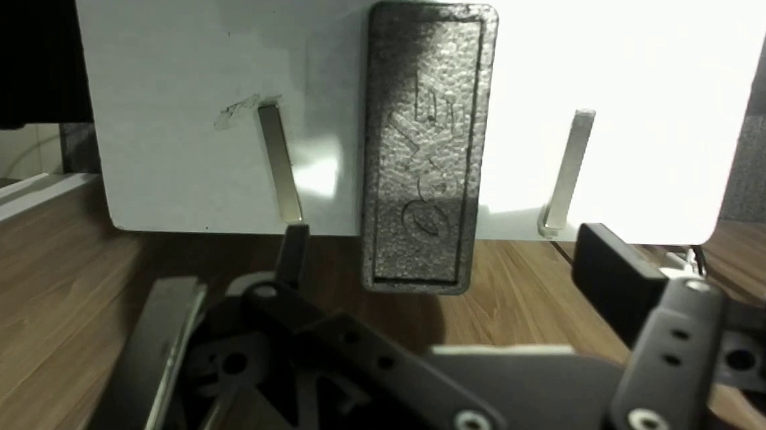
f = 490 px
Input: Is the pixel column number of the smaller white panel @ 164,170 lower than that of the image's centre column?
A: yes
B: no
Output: A
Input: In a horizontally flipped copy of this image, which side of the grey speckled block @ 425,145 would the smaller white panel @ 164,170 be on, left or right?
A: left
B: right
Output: B
